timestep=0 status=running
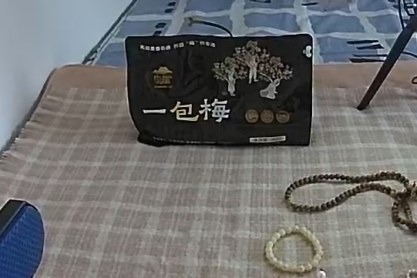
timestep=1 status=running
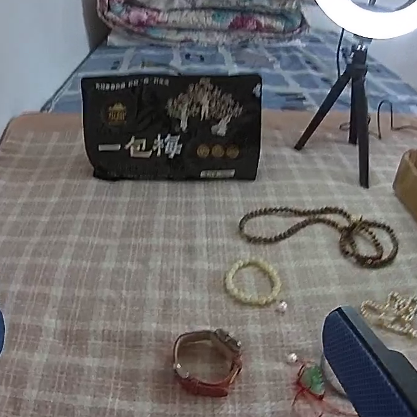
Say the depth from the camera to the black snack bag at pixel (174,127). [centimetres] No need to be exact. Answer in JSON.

{"answer_cm": 51}

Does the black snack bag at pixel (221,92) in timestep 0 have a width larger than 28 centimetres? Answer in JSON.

{"answer": false}

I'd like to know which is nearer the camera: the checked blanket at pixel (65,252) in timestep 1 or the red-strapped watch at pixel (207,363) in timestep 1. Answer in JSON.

{"answer": "red-strapped watch"}

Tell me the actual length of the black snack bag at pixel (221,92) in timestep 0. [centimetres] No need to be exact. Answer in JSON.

{"answer_cm": 24}

